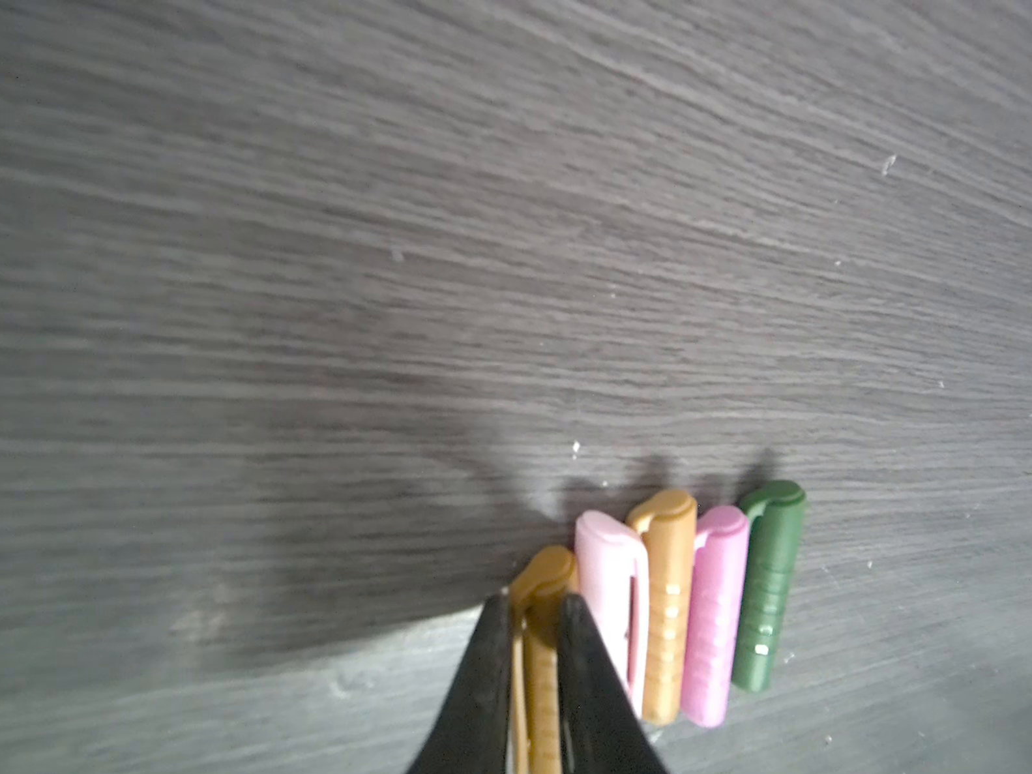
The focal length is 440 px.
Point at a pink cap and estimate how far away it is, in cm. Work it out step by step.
Position in the image: (722, 542)
Edges: (703, 726), (725, 507)
Apparent span = √((725 − 703)² + (726 − 507)²) = 220 px
True span ≈ 6.0 cm
Distance = focal length × true span / apparent span = 440 × 6.0 / 220 = 12.0 cm
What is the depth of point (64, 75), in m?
0.06
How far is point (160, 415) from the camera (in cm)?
7.4
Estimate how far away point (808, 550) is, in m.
0.14
